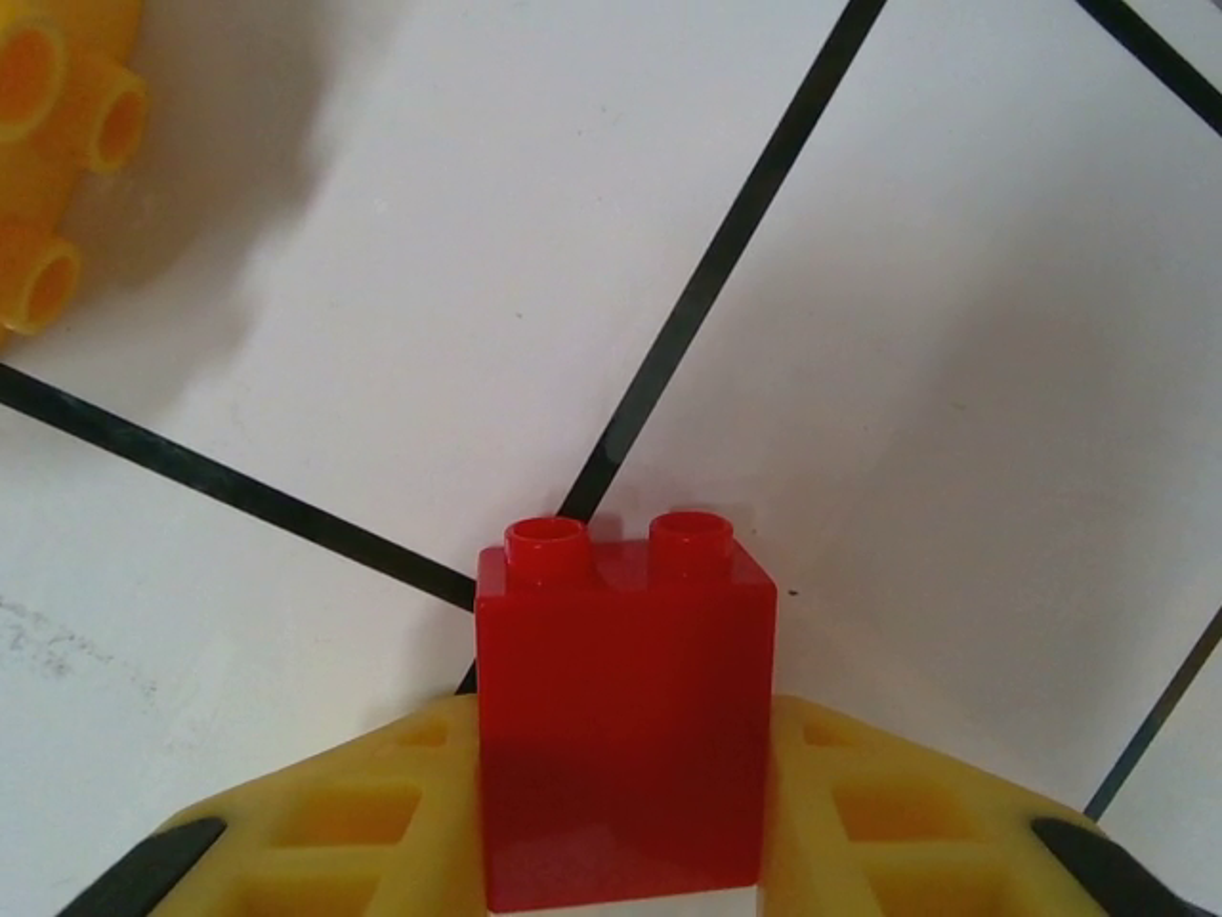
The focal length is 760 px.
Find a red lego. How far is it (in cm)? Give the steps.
Pixel: (625, 654)
Edges: (481, 715), (769, 706)
Span in pixels = sqrt((769 - 481)^2 + (715 - 706)^2) = 288 px
Actual span: about 3.0 cm
Distance = focal length * actual span / span in pixels = 760 * 3.0 / 288 = 7.9 cm
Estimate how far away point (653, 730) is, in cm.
7.8
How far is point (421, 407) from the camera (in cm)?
8.4
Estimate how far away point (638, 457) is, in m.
0.09
